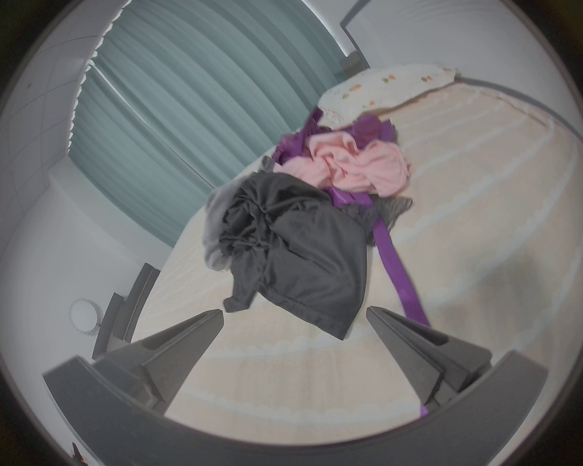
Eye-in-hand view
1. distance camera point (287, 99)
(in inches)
Point (287, 99) sits about 40.0 inches away.
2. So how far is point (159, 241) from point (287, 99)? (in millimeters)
About 2742 millimeters apart.
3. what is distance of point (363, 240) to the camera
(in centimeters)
The camera is 17.0 centimeters from point (363, 240).
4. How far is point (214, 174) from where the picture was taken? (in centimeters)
147.5 centimeters.
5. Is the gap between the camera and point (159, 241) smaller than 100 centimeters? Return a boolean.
false
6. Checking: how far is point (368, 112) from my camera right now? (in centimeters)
Its depth is about 34.8 centimeters.
